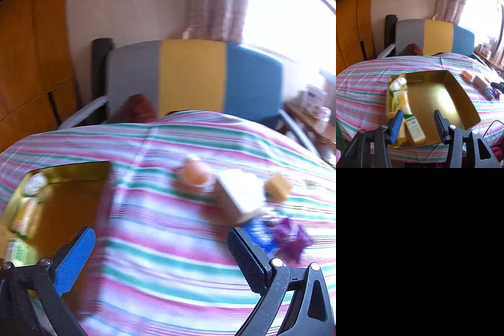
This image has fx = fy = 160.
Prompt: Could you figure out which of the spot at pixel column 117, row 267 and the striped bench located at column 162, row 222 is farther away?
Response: The striped bench located at column 162, row 222.

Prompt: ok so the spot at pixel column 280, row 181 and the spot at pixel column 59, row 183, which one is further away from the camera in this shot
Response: The spot at pixel column 59, row 183.

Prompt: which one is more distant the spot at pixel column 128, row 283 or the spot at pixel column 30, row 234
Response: The spot at pixel column 30, row 234.

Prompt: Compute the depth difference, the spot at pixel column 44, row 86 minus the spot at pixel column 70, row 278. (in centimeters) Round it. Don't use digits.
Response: Seventy-six centimetres.

